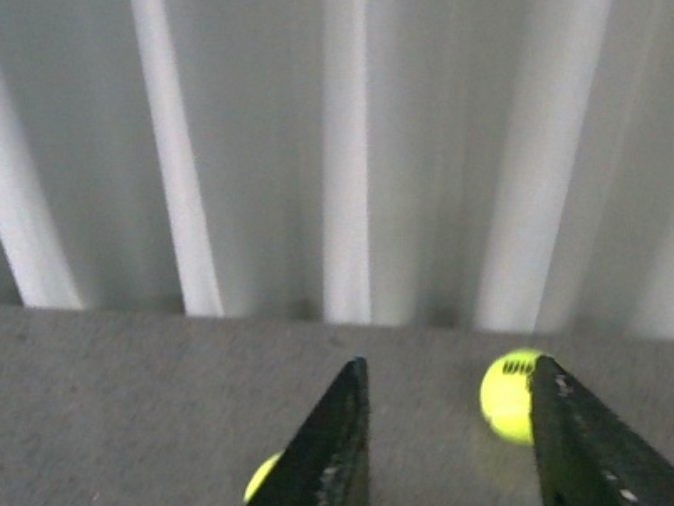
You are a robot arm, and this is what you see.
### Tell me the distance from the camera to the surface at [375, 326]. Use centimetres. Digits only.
62.0

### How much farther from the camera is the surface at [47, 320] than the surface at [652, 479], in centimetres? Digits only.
56.1

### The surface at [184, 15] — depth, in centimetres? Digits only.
47.8

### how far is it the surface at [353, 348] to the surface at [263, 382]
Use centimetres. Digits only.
8.6

